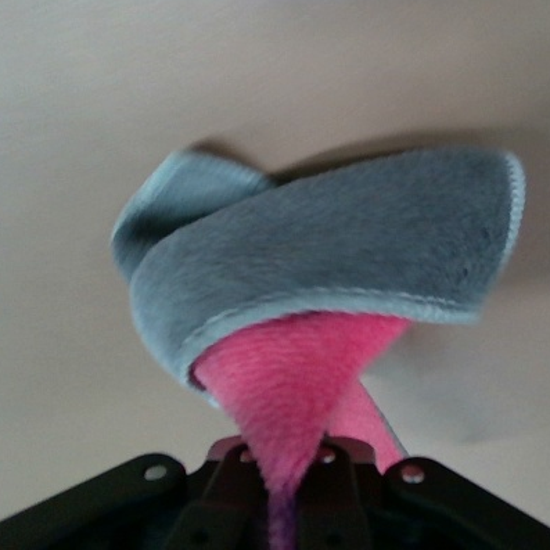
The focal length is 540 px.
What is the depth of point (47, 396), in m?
0.247
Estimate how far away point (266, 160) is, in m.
0.177
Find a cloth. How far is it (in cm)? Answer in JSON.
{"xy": [322, 287], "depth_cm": 15.1}
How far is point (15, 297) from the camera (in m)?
0.217
